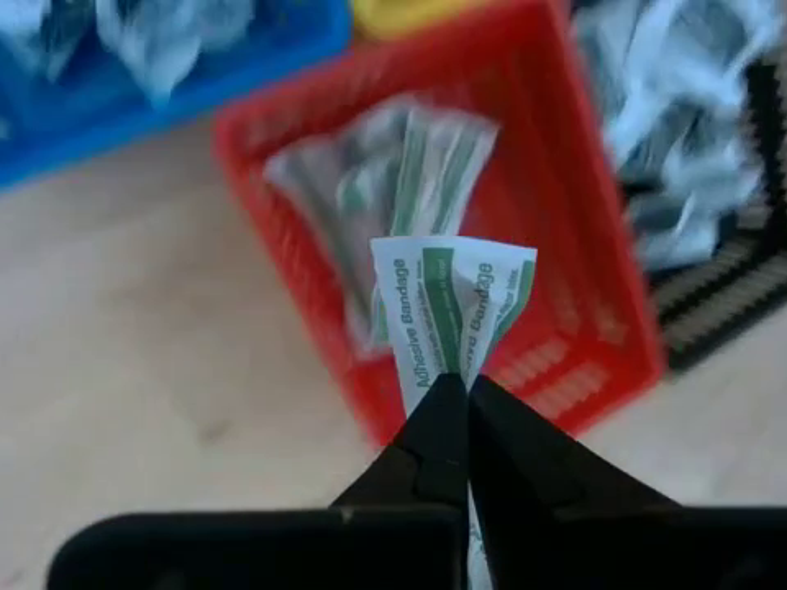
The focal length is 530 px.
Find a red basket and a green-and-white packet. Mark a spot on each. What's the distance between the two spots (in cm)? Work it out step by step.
Red basket: at (492, 66), depth ≈ 19.4 cm
Green-and-white packet: at (456, 281), depth ≈ 10.4 cm
Gap across the image ≈ 8.5 cm
Depth gap = 19.4 - 10.4 = 9.0 cm
Straight-line distance = √(gap across the image² + depth gap²) = √(8.5² + 9.0²) = 12.4 cm
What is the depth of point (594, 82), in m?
0.20
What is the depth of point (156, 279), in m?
0.19
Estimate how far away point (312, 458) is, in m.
0.23
